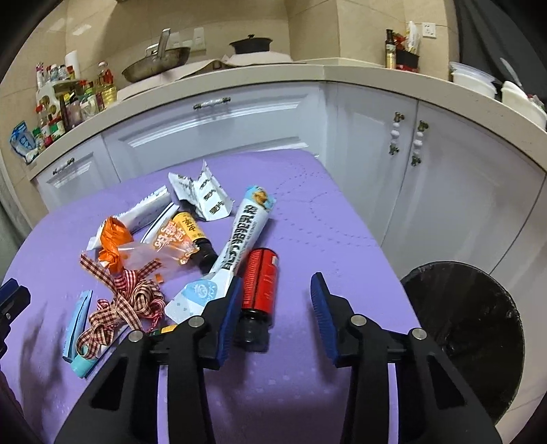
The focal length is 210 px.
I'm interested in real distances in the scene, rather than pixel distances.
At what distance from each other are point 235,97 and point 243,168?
0.441 metres

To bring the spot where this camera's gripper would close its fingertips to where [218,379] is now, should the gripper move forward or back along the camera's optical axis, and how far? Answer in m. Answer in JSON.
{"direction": "back", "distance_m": 0.025}

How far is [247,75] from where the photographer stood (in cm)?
52.8

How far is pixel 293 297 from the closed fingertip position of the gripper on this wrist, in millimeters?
25

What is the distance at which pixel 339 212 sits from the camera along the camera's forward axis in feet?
0.716

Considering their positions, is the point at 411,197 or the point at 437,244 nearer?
the point at 437,244

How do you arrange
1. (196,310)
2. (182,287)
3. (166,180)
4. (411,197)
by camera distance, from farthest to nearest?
(411,197) > (166,180) > (182,287) > (196,310)

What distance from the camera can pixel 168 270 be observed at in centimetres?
16.1

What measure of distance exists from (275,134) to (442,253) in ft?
2.187

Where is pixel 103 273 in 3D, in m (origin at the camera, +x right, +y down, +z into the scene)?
(-0.126, 0.031, 0.111)

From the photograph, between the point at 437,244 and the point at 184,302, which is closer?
the point at 184,302

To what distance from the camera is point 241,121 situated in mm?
639

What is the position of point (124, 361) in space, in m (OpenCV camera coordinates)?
(-0.056, 0.049, 0.050)

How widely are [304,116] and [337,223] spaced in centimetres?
65.4

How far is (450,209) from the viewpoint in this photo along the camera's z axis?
1.204ft

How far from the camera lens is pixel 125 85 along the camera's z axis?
597mm

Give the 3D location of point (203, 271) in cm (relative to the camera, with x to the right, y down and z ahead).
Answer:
(-6.2, 3.5, 16.9)

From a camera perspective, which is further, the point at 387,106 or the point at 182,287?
the point at 387,106

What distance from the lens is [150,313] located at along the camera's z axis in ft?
0.404

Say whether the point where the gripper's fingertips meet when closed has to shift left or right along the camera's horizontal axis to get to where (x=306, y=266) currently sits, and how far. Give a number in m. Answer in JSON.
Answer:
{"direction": "right", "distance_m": 0.023}

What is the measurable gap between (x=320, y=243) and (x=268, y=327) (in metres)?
0.093

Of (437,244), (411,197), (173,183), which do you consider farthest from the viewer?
(411,197)

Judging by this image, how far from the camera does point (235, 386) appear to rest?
0.101 m

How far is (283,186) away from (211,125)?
0.510m

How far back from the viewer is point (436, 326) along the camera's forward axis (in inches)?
9.88

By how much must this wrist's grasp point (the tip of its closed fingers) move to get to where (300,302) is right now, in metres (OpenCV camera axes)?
(0.016, 0.015, 0.015)

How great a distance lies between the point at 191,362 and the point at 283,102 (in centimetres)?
77.0
